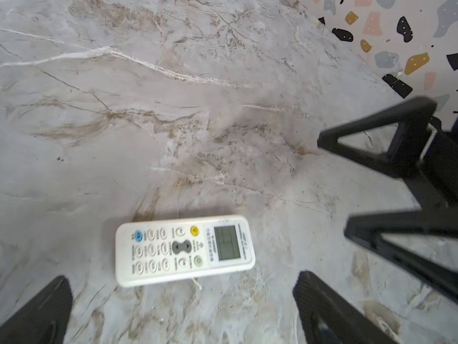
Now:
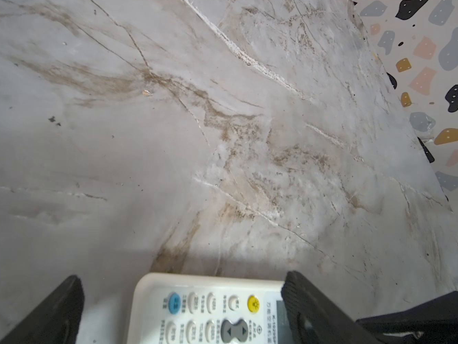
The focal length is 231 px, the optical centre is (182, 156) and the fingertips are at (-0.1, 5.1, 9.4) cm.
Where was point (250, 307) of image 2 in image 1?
[192, 232]
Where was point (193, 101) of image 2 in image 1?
[144, 120]
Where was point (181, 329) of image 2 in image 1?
[145, 249]
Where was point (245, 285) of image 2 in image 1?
[187, 221]
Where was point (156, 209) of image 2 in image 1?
[128, 192]
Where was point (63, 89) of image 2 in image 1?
[61, 140]
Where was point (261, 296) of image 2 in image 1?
[200, 225]
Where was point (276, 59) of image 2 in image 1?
[208, 67]
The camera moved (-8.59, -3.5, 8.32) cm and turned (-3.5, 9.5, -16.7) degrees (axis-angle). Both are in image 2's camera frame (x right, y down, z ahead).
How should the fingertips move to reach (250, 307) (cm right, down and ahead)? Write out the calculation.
Match in image 1: (192, 232)
Lens distortion: small
Without the rotation = (192, 232) rotated by (3.5, -9.5, 16.7) degrees = (134, 212)
Shift in x = 134 − 250 = -116 px
Pixels from centre = 134 − 182 = -48 px
Depth = (focal length × move right − pixels from centre × move ahead) ÷ shift = (231 × (-8.59) − (-48) × 8.32) ÷ (-116) = (-1984.29 − (-399.36)) ÷ (-116) = -1584.93 ÷ (-116) = 13.7 cm
Right of the camera ≈ 4.0 cm
Down from the camera ≈ 8.3 cm
From the fingertips = (right, down, depth) − fingertips = (4.0, 8.3, 13.7) − (-0.1, 5.1, 9.4) = (4.1, 3.2, 4.3) cm
Is that point where the fingertips would close? no
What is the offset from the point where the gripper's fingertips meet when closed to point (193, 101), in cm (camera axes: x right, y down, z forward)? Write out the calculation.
Match in image 1: (144, 120)
Lens distortion: small
Without the rotation = (144, 120) rotated by (3.5, -9.5, 16.7) degrees = (118, 88)
Shift in x = 118 − 193 = -75 px
Pixels from centre = 118 − 182 = -64 px
Depth = (focal length × move right − pixels from centre × move ahead) ÷ shift = (231 × (-8.59) − (-64) × 8.32) ÷ (-75) = (-1984.29 − (-532.48)) ÷ (-75) = -1451.81 ÷ (-75) = 19.4 cm
Right of the camera ≈ 1.0 cm
Down from the camera ≈ -4.3 cm
From the fingertips = (right, down, depth) − fingertips = (1.0, -4.3, 19.4) − (-0.1, 5.1, 9.4) = (1.1, -9.4, 10.0) cm
Is that point where the fingertips would close? no
